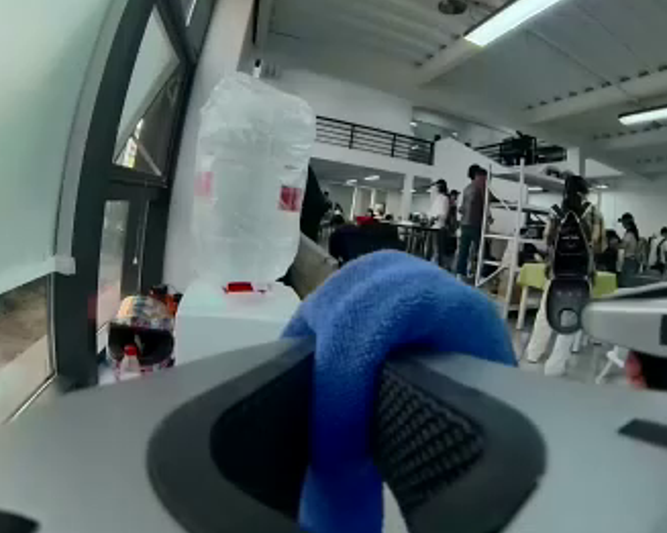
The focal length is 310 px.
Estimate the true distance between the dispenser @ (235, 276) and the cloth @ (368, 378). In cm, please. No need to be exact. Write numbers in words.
Fifty-six centimetres

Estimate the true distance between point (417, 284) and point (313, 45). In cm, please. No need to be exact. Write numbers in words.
Three hundred fifty centimetres

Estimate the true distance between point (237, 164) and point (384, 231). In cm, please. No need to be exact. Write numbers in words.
Two hundred twenty centimetres

